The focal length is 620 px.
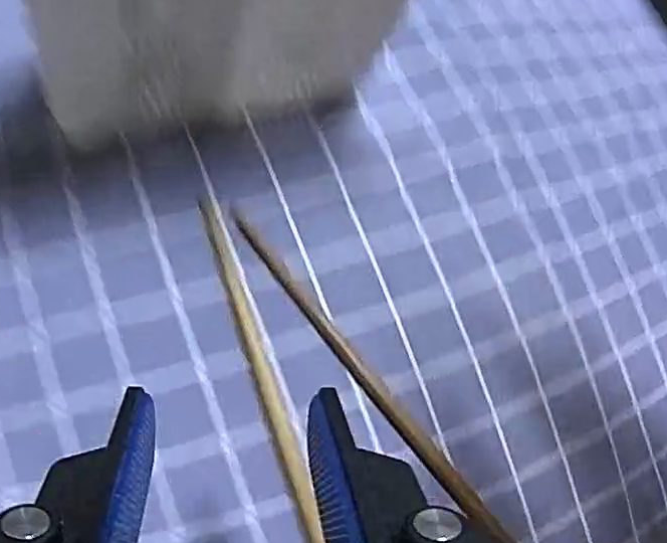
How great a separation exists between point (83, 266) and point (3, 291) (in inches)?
1.28

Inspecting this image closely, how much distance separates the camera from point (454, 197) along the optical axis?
0.274 meters

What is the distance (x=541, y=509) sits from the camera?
240 millimetres

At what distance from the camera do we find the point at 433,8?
313mm

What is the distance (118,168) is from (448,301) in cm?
14.6

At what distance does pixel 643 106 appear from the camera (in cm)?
33.9

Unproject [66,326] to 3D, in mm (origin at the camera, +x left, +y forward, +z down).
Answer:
(97, 211, 21)

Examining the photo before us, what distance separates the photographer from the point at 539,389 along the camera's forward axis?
0.257m

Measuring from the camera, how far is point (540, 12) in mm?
340

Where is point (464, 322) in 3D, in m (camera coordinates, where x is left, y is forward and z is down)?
(-0.056, 0.256, 0.021)

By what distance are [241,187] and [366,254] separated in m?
0.058

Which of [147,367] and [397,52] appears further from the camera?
[397,52]

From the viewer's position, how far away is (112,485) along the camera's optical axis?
91 mm

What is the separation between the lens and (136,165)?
0.238 meters

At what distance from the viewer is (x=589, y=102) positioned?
1.063ft

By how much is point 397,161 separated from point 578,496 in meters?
0.169

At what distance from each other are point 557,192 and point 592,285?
0.159 ft

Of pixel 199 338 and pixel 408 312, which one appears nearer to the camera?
pixel 199 338

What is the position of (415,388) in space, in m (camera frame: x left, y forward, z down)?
(-0.033, 0.241, 0.046)

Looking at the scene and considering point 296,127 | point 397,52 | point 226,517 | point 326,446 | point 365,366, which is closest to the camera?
point 326,446

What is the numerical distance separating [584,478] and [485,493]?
2.06 inches

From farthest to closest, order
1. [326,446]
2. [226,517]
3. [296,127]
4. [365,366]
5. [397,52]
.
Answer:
[397,52]
[296,127]
[365,366]
[226,517]
[326,446]

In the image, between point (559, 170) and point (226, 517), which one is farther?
point (559, 170)
